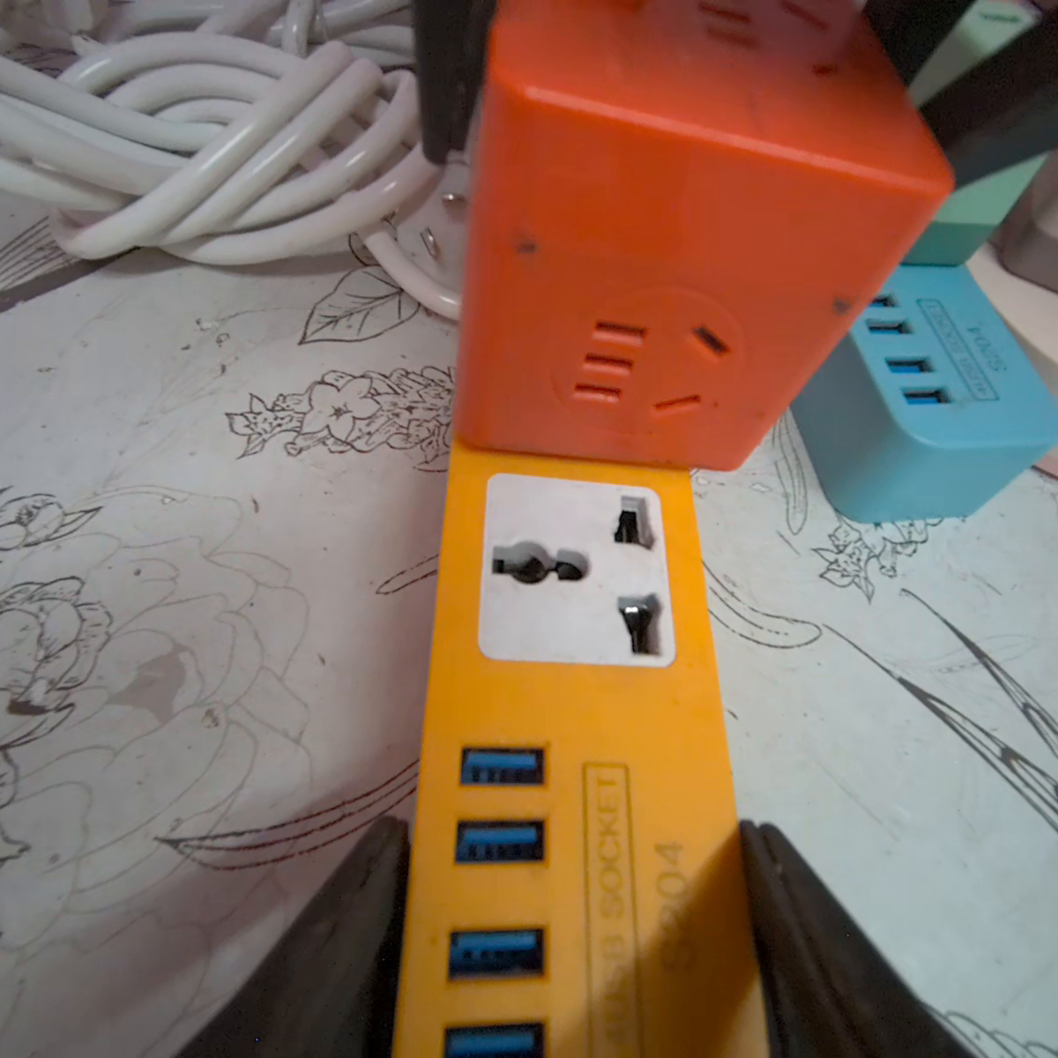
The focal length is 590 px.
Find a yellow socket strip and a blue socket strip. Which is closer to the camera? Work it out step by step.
Yellow socket strip: pixel (566, 733), depth ~ 8.5 cm
Blue socket strip: pixel (932, 413), depth ~ 13.4 cm
Comparison: 8.5 < 13.4
Closer to the camera: yellow socket strip
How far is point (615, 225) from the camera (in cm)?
7.2
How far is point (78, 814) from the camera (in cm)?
10.2
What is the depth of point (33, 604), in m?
0.117
